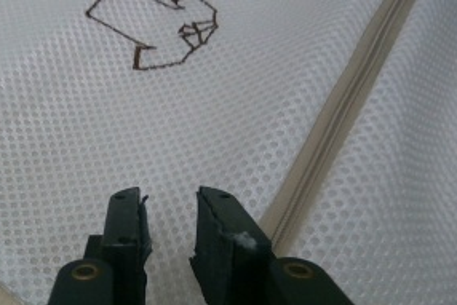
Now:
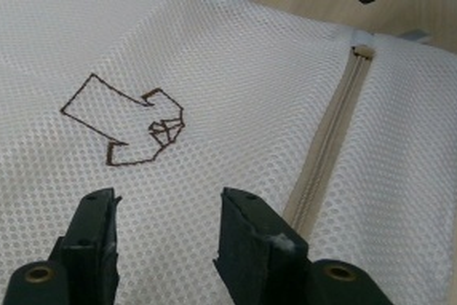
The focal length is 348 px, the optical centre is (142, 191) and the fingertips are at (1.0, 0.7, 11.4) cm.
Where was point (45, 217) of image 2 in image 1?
[71, 121]
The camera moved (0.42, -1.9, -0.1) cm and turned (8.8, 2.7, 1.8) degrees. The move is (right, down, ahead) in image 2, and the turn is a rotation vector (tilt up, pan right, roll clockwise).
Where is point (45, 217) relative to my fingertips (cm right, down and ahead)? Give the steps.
Same point in image 1: (71, 121)
Lens distortion: small
Corrected for the turn = (71, 121) rotated by (-8.8, -2.7, -1.8) degrees = (54, 177)
Disparity in y = 177 − 217 = -40 px
Pixels from centre = 177 − 191 = -14 px
Depth = (focal length × move down − pixels from centre × move ahead) ÷ disparity = (348 × (-1.9) − (-14) × (-0.1)) ÷ (-40) = (-661.2 − 1.4) ÷ (-40) = -662.6 ÷ (-40) = 16.6 cm
Right of the camera = (x − centre x) × depth ÷ focal length = (45 − 142) × 16.6 ÷ 348 = -4.6 cm
Down from the camera = (y − centre y) × depth ÷ focal length = (217 − 191) × 16.6 ÷ 348 = 1.2 cm
From the fingertips = (right, down, depth) − fingertips = (-4.6, 1.2, 16.6) − (1.0, 0.7, 11.4) = (-5.6, 0.5, 5.2) cm
Between the fingers? no
